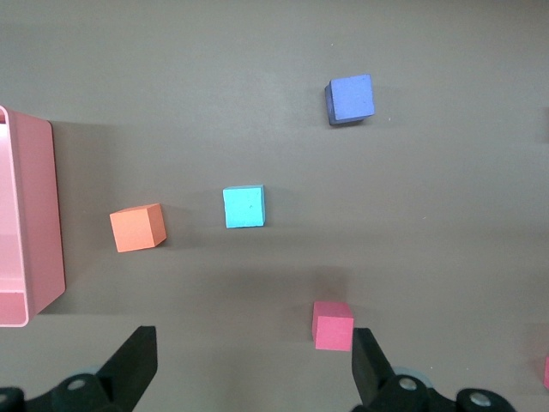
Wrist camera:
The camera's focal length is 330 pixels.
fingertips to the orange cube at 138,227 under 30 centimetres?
No.
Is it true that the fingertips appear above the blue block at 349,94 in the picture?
No.
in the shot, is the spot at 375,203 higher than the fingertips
Yes.
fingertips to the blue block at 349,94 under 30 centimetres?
No.
